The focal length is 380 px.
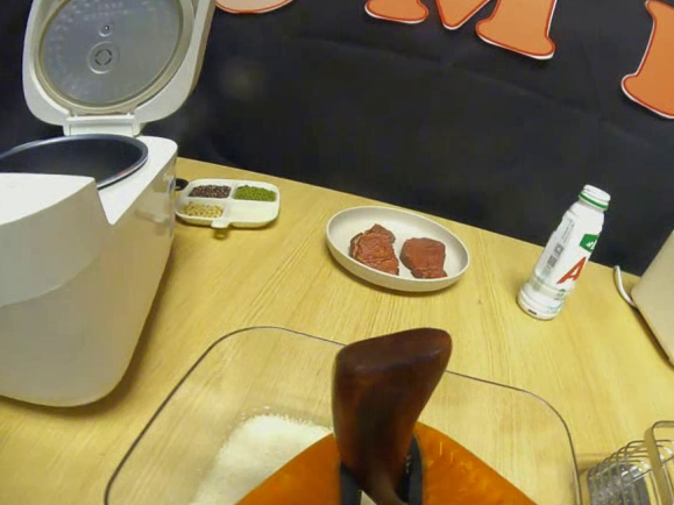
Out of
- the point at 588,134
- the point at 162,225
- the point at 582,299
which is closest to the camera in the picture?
the point at 162,225

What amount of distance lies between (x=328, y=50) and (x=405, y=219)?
408mm

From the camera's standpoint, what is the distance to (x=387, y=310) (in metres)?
0.41

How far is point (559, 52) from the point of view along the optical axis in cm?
49.5

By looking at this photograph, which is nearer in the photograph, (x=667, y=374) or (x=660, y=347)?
(x=667, y=374)

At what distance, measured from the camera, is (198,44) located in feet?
0.98

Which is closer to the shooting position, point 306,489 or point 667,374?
point 306,489

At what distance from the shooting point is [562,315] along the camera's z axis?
0.44 m

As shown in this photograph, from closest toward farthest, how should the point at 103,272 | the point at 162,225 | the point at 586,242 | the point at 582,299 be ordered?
1. the point at 103,272
2. the point at 162,225
3. the point at 586,242
4. the point at 582,299

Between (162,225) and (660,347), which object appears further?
(660,347)

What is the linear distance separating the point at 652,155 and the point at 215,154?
0.94 m

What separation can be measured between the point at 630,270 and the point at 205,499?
0.90m

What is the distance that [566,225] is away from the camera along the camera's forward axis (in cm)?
38.3

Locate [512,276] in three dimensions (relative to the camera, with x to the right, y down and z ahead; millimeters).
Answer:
(266, 40, 520)

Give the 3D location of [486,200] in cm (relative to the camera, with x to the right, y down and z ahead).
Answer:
(29.4, -12.0, 69.4)

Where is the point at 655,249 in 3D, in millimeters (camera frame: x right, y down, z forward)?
(706, -16, 607)

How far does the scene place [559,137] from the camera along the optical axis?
581 mm

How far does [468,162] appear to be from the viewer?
66.5 cm

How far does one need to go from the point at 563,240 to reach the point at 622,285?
0.32 m

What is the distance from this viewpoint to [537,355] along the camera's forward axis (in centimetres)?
36.0

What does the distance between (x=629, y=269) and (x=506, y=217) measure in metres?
0.34

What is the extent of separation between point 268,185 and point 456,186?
0.36 m

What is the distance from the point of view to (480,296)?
18.08 inches
